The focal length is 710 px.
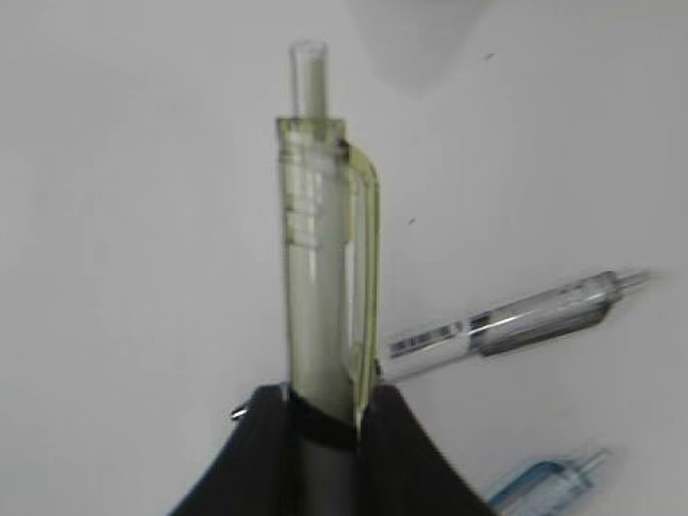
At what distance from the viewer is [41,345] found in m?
0.27

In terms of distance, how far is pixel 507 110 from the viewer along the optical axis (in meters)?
0.26

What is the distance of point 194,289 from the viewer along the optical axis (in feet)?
0.87

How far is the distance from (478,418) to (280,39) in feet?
0.51

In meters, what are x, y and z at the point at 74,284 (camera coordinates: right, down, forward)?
(-0.103, 0.010, 0.271)

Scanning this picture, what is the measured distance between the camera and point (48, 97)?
279mm

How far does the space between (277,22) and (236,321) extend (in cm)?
11.3

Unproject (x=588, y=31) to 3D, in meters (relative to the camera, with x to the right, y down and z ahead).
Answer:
(0.086, -0.080, 0.254)

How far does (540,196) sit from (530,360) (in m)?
0.06

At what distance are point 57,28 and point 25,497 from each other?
0.596 feet

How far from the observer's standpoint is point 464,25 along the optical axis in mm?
259

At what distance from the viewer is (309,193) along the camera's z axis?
0.349 ft

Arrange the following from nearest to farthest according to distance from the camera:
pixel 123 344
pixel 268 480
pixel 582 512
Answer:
1. pixel 268 480
2. pixel 582 512
3. pixel 123 344

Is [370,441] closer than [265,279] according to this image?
Yes

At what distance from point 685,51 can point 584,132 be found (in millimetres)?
43

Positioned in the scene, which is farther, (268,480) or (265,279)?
(265,279)

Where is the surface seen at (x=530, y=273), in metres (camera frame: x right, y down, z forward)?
(0.065, 0.005, 0.249)

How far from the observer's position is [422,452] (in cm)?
9.4

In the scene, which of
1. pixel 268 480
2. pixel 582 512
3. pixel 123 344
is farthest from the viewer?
pixel 123 344

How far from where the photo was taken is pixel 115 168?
273 mm

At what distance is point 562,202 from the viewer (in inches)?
9.86

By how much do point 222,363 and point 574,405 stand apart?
0.12 m

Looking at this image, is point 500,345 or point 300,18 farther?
point 300,18
